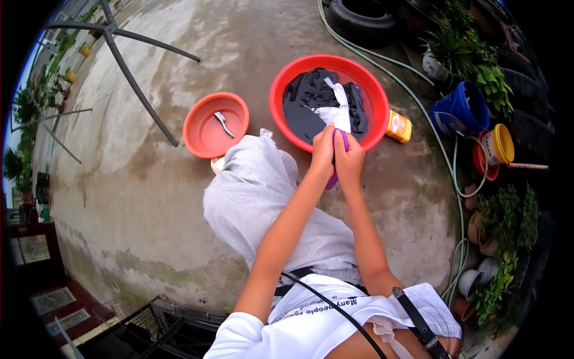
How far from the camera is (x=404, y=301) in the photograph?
0.154 m

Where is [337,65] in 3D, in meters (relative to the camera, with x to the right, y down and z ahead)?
(0.294, -0.609, 0.834)

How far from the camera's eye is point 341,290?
0.336 meters

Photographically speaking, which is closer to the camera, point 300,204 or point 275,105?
point 300,204

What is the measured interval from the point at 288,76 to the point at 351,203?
2.461 ft

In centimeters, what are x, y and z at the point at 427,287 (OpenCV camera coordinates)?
(24.1, 18.3, 19.3)

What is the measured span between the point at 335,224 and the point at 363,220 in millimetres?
128

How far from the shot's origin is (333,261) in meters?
0.373

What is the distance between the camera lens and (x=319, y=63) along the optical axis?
2.760ft

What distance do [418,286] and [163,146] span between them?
53.54 inches

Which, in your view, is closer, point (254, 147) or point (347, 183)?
point (347, 183)

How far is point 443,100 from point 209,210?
4.397ft

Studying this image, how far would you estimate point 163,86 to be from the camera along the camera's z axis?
3.529ft

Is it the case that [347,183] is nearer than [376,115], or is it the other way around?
[347,183]

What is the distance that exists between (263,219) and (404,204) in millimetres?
864

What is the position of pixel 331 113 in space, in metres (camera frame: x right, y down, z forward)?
(0.239, -0.318, 0.856)

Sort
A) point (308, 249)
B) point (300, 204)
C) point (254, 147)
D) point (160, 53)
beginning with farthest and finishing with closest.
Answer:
point (160, 53) > point (254, 147) > point (308, 249) > point (300, 204)

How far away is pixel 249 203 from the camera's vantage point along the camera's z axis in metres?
0.359

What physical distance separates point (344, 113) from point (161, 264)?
1442 millimetres

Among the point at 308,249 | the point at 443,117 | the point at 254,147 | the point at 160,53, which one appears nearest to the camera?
the point at 308,249

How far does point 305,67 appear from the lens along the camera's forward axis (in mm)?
844

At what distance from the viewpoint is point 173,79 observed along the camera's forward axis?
1070mm

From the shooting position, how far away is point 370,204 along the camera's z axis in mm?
858
